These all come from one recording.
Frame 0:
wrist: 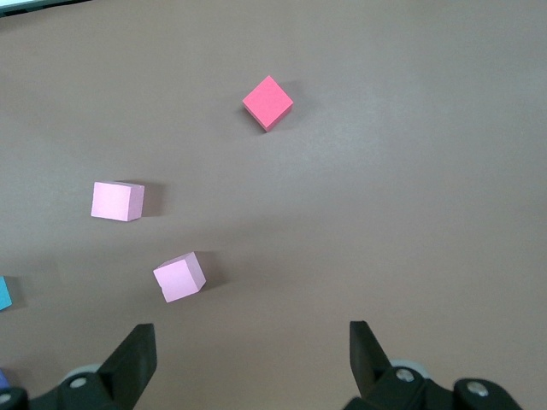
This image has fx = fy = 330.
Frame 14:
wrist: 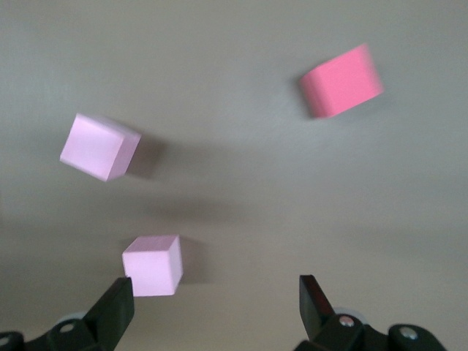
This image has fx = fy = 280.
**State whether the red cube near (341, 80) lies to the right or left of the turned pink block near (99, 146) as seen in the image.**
right

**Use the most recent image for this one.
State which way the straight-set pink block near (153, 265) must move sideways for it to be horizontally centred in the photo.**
right

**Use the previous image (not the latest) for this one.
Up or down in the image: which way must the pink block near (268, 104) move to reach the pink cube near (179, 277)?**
down

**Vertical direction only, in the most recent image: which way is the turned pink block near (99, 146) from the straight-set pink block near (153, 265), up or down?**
up

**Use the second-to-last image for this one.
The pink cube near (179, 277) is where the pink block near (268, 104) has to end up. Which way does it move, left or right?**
left

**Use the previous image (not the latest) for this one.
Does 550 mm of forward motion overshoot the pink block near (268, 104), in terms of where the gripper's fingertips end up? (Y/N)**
Y

